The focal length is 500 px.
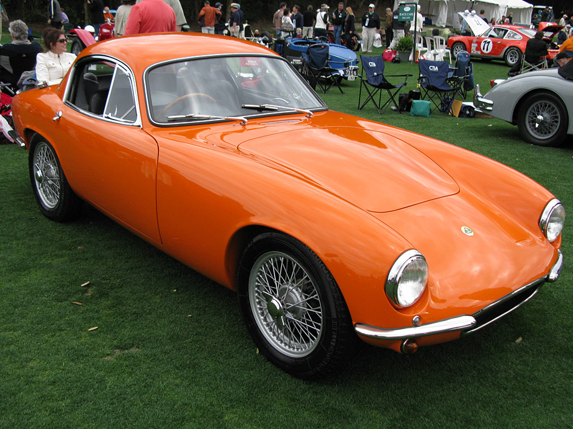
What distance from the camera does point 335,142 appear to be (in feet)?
10.6

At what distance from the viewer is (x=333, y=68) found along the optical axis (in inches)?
472

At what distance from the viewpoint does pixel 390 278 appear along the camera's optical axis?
6.90 ft

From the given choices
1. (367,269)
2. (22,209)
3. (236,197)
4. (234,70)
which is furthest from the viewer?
(22,209)

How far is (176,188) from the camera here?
115 inches

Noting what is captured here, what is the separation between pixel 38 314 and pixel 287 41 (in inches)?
522

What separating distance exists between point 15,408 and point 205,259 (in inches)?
46.1

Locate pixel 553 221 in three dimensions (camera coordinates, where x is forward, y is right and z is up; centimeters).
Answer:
(292, 158, -4)

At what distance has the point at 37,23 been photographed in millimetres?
27088

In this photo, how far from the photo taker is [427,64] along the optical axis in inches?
400

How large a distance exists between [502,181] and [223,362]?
2043mm

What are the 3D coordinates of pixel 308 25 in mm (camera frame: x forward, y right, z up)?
(21150, 929, 8108)

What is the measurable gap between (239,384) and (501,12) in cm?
3732

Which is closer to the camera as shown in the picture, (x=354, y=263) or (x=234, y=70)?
(x=354, y=263)

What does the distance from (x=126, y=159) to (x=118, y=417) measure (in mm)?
1634

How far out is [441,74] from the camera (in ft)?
33.6

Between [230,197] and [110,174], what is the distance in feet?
3.95

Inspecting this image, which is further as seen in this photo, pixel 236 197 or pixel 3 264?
pixel 3 264

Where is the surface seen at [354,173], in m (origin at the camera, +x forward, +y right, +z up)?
(2.82, 0.39, 0.23)

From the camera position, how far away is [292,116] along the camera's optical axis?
12.0 feet

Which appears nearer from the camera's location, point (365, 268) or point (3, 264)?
point (365, 268)

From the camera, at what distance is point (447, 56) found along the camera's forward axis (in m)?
19.5

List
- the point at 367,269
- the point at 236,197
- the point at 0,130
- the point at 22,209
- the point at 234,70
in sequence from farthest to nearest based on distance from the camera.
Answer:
the point at 0,130 → the point at 22,209 → the point at 234,70 → the point at 236,197 → the point at 367,269
